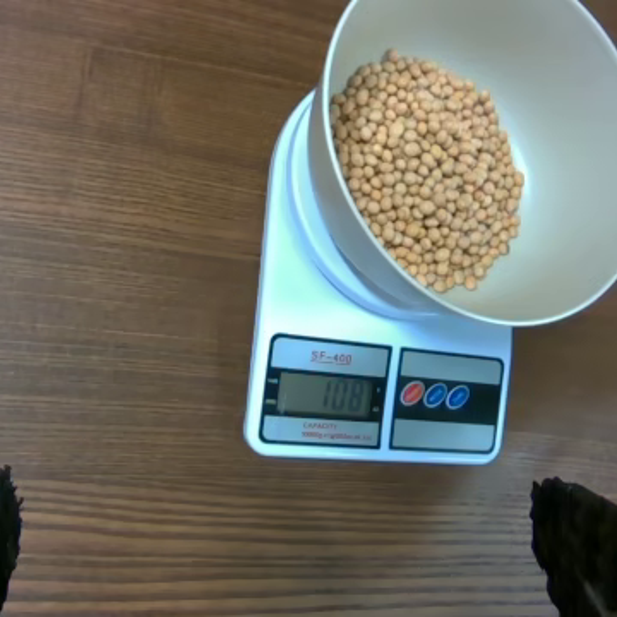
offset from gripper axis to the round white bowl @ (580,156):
15.1 cm right and 1.7 cm up
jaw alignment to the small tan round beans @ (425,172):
6.7 cm right and 1.2 cm up
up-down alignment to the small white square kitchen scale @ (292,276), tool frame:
3.8 cm down
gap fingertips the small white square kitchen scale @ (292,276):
19.6 cm
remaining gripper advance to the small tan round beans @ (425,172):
20.7 cm
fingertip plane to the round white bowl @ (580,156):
22.4 cm
